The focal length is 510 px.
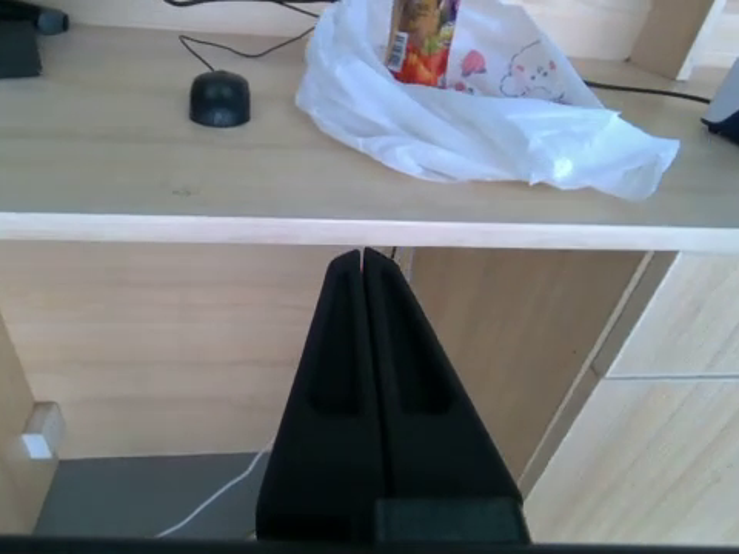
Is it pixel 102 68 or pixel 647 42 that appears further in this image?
pixel 647 42

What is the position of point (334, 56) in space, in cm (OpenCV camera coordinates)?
(-2.7, -16.4, 37.6)

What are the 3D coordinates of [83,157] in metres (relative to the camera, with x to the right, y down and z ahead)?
(-0.196, -0.082, 0.328)

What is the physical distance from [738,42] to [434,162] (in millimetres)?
727

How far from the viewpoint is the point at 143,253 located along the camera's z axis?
810 millimetres

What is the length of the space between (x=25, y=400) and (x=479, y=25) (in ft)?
3.331

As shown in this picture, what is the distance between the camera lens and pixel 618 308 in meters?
0.404

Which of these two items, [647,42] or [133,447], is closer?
[647,42]

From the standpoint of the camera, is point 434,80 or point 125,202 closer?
point 125,202

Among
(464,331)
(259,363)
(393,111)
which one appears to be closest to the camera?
(393,111)

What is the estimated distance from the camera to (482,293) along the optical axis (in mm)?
629

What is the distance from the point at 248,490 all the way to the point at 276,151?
94.3 cm

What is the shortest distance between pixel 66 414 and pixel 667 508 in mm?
1055

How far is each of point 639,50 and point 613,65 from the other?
2.35 inches

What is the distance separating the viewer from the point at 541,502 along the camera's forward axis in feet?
1.716

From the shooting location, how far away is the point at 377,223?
0.971 feet

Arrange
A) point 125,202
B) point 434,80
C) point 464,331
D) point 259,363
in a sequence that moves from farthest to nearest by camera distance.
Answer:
point 259,363, point 464,331, point 434,80, point 125,202

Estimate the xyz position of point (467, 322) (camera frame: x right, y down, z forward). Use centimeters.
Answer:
(12.5, 6.0, 67.3)

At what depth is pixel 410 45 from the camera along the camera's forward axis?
0.450 metres

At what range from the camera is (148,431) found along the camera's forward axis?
1.071 m

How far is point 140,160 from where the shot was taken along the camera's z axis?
1.095 ft

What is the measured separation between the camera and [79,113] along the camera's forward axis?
0.390 metres

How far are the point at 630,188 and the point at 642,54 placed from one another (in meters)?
0.562
